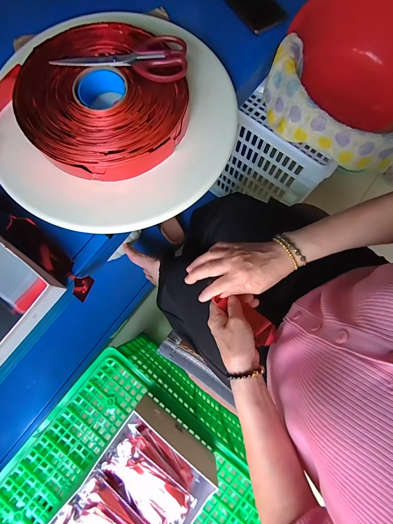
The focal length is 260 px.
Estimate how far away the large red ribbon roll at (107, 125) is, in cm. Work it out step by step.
Opposite edges: (11, 100), (188, 100)
True size ≈ 27.6 cm
Size in the image = 188 - 11 = 177 px
Distance = focal length × true size / size in the image = 260 × 27.6 / 177 = 40.5 cm
